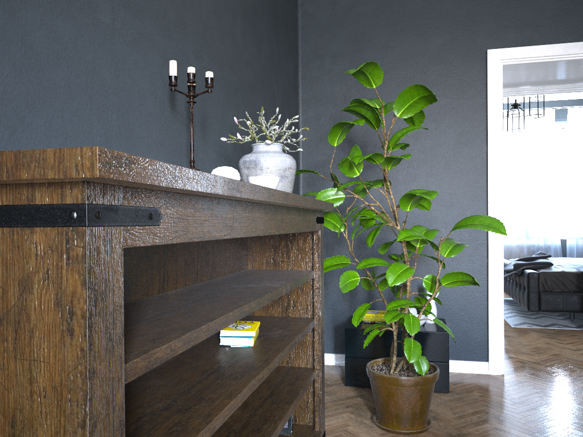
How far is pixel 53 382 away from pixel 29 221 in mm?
223

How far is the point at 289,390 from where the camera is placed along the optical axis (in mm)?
2125

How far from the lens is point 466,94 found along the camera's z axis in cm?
360

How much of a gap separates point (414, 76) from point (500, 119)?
674 mm

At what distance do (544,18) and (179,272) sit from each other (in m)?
3.16

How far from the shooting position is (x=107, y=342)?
72 centimetres

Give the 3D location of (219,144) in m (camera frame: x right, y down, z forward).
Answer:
(-0.33, -0.37, 2.28)

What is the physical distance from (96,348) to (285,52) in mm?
3126

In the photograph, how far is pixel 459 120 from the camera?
11.8 feet

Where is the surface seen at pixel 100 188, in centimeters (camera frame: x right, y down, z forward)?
(-27, -5, 70)

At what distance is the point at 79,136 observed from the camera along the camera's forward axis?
1.32 m

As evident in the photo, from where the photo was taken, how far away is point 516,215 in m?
7.76

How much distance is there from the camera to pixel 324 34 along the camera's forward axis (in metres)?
3.83

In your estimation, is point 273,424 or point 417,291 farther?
point 417,291

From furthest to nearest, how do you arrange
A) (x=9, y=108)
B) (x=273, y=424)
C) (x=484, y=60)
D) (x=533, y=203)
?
(x=533, y=203), (x=484, y=60), (x=273, y=424), (x=9, y=108)

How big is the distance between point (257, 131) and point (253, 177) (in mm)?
1130

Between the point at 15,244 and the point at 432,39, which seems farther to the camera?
the point at 432,39

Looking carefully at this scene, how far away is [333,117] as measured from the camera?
3821mm

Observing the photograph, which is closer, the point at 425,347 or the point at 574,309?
the point at 425,347

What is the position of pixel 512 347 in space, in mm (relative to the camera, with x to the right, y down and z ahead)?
(1875, 1030, 4280)

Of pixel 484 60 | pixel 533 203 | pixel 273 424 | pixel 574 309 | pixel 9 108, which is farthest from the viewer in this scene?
pixel 533 203

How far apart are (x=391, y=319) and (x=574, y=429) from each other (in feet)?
3.65

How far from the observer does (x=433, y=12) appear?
12.0 feet
